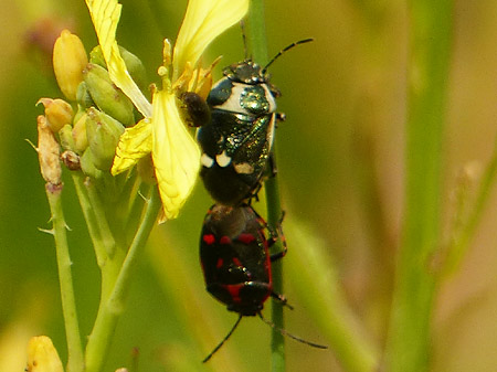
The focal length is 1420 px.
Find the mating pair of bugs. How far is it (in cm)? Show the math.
Location: (235, 187)
Endpoints: (229, 337), (238, 63)
Size in pixels = √((238 − 229)² + (337 − 63)²) = 274 px
True size ≈ 1.3 cm
Depth = focal length × true size ÷ size in pixels = 1420 × 1.3 ÷ 274 = 6.7 cm
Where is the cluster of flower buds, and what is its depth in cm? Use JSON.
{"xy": [88, 108], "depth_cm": 6.1}
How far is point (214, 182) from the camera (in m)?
0.068
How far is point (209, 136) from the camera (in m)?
0.067
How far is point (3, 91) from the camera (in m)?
0.087
